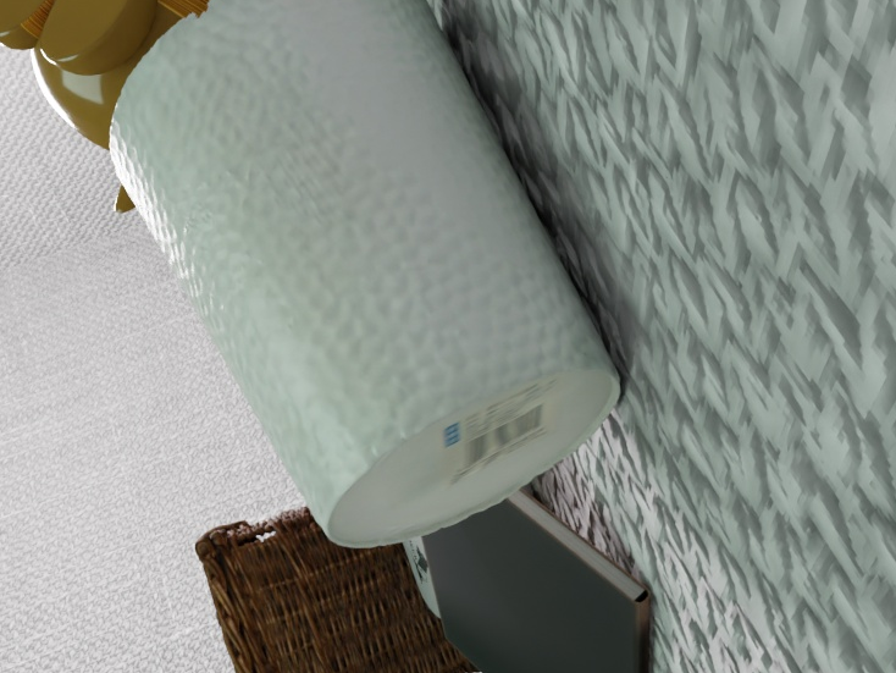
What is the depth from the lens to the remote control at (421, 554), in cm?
61.5
